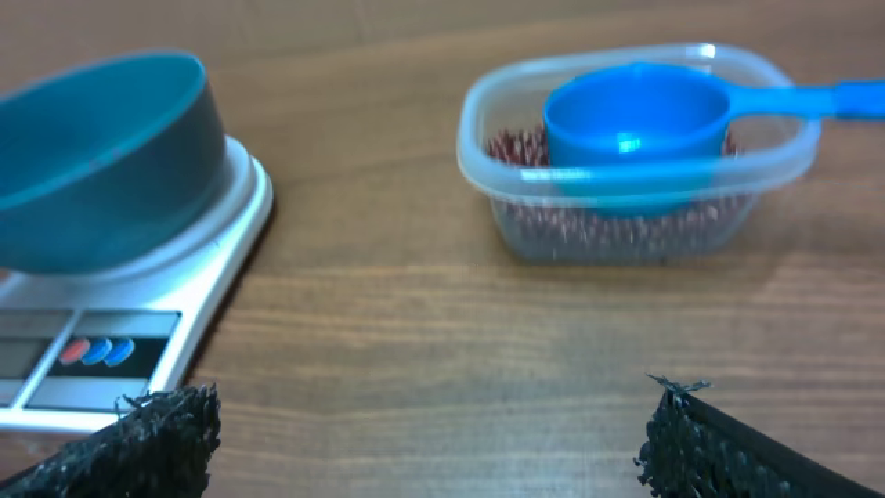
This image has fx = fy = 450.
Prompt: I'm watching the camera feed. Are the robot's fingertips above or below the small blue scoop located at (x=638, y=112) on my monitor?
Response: below

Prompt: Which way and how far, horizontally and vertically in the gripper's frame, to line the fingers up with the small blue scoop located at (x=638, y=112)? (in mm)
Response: 114 right; 35 up

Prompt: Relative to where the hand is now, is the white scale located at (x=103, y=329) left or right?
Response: left

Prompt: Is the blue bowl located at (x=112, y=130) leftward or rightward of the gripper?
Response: left

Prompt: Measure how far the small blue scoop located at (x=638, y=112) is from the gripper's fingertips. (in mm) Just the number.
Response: 229

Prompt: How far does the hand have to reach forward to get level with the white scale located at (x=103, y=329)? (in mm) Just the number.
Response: 129

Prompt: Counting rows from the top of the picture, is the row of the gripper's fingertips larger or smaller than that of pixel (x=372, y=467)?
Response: smaller

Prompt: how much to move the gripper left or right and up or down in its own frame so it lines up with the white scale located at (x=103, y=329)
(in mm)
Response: 184 left; 71 down

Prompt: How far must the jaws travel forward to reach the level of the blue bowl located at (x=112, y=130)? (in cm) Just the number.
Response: 25.6

